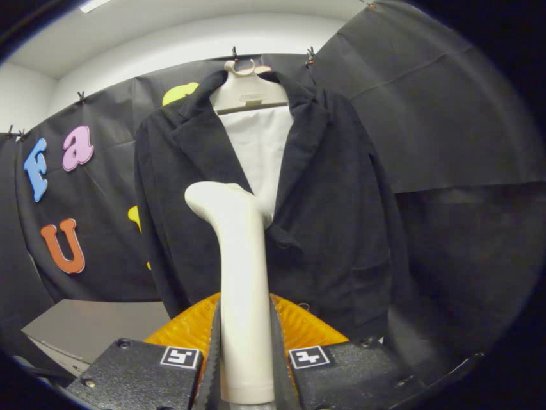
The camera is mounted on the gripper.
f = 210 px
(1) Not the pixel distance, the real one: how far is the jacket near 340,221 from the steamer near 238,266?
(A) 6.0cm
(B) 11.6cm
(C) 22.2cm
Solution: C
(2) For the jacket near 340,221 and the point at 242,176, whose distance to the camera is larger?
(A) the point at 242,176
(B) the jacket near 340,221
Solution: B
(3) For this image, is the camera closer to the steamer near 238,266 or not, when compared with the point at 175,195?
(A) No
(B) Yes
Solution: B
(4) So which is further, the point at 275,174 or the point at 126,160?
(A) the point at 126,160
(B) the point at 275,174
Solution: A
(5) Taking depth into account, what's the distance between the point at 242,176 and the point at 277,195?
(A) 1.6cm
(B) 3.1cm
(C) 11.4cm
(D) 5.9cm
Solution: D
